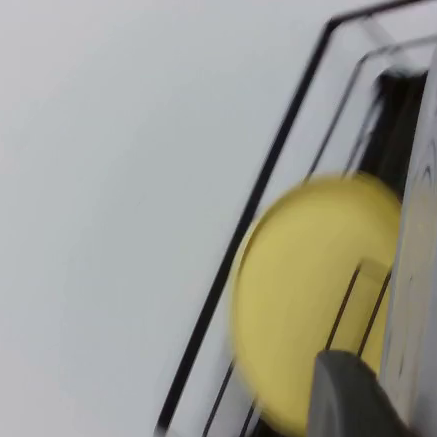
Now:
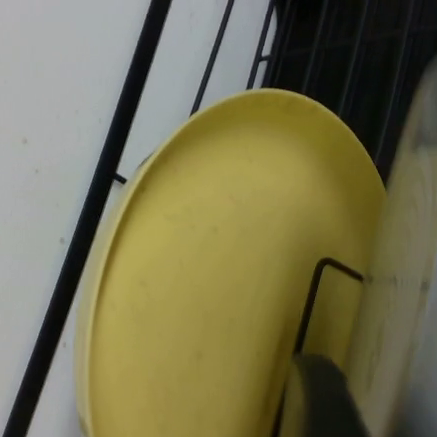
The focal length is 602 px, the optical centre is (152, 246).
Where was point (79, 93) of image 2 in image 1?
[243, 166]
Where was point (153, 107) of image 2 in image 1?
[287, 172]
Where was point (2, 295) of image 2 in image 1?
[195, 273]
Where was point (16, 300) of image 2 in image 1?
[201, 277]
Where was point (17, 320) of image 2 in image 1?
[201, 287]
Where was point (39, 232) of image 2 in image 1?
[216, 241]
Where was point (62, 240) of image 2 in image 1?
[228, 246]
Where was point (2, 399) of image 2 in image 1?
[190, 329]
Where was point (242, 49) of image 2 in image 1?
[349, 135]
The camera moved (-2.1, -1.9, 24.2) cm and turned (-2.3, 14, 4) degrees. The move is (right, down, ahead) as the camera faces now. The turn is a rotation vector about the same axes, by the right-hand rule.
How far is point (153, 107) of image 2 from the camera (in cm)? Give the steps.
In image 1: (287, 172)
Lens distortion: small
With the camera's turn undone = (287, 172) rotated by (2.3, -14, -4) degrees = (132, 145)
Shift in y = 145 - 107 = 38 px
Pixels from centre = 145 - 246 = -101 px
Depth = (focal length · move down - pixels from centre · move ahead) / shift = (602 · (-1.9) - (-101) · 24.2) / 38 = (-1143.8 - (-2444.2)) / 38 = 1300.4 / 38 = 34.2 cm
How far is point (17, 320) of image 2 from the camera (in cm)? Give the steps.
In image 1: (201, 287)
Lens distortion: small
With the camera's turn undone = (201, 287) rotated by (2.3, -14, -4) degrees = (55, 265)
Shift in y = 265 - 320 = -55 px
Pixels from centre = 265 - 246 = 19 px
Depth = (focal length · move down - pixels from centre · move ahead) / shift = (602 · (-1.9) - 19 · 24.2) / (-55) = (-1143.8 - 459.8) / (-55) = -1603.6 / (-55) = 29.2 cm
